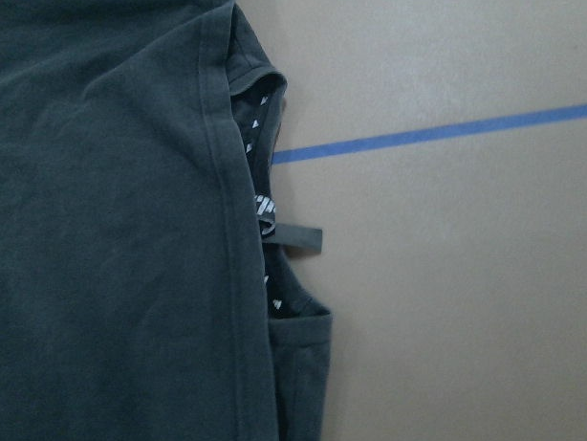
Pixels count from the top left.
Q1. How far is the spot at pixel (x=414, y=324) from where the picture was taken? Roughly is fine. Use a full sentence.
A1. The spot at pixel (x=414, y=324) appears at a camera distance of 257 mm.

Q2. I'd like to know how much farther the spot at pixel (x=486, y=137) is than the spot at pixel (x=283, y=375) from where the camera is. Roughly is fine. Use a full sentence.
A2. With the spot at pixel (x=283, y=375) set to zero depth, the spot at pixel (x=486, y=137) sits at 40 mm.

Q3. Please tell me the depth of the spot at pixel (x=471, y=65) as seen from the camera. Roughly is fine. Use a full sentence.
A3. The camera is separated from the spot at pixel (x=471, y=65) by 313 mm.

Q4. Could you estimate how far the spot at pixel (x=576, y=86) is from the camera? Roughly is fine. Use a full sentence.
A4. The estimated depth of the spot at pixel (x=576, y=86) from the camera is 293 mm.

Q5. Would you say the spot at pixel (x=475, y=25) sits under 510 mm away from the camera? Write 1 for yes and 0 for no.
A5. 1

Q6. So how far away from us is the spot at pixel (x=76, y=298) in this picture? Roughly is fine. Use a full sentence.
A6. The distance from the camera to the spot at pixel (x=76, y=298) is 294 mm.

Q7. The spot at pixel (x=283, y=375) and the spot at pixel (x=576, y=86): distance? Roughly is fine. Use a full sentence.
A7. The Euclidean distance from the spot at pixel (x=283, y=375) to the spot at pixel (x=576, y=86) measures 266 mm.

